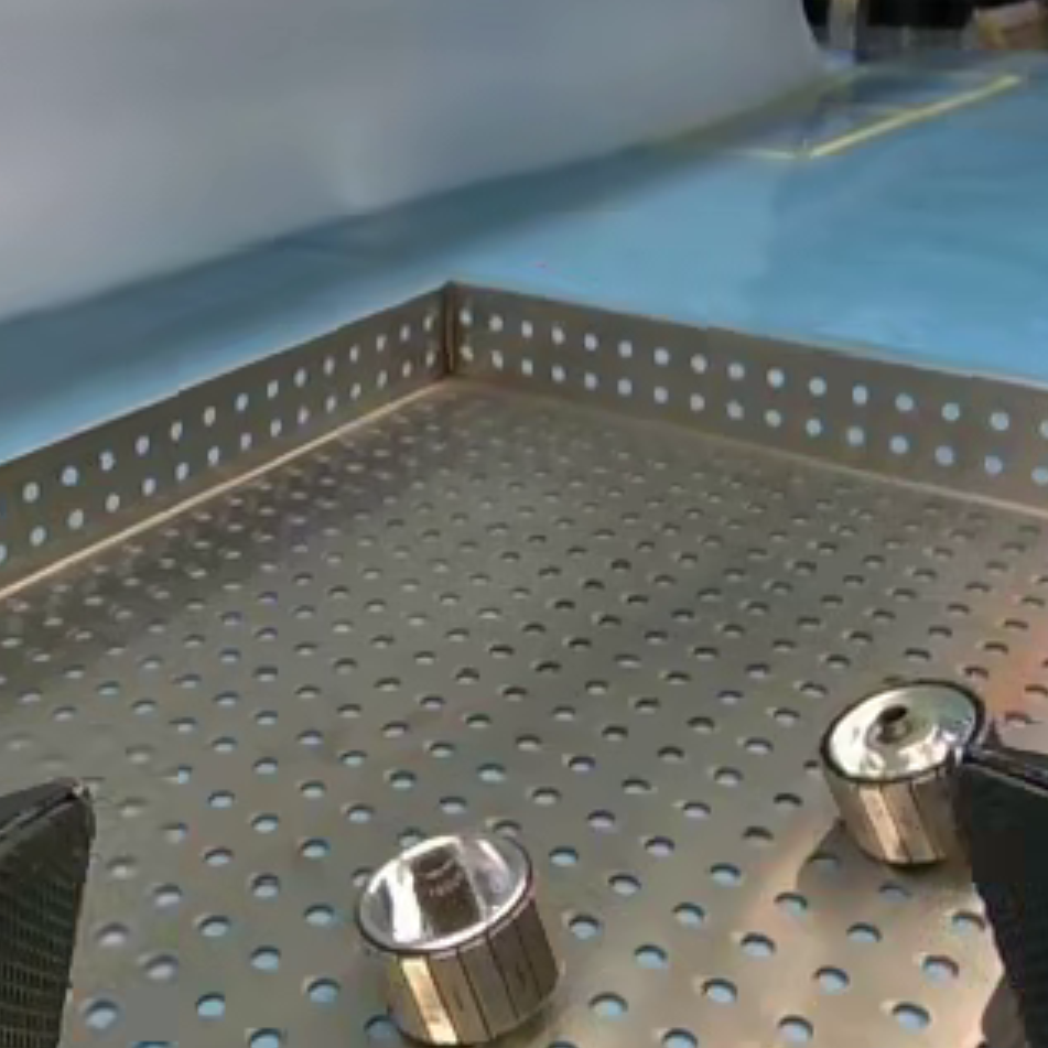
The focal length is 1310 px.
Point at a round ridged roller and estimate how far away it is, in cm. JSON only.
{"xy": [451, 930], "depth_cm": 25.3}
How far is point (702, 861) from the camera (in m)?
0.28
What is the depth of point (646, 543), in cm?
40.3
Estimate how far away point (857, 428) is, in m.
0.45
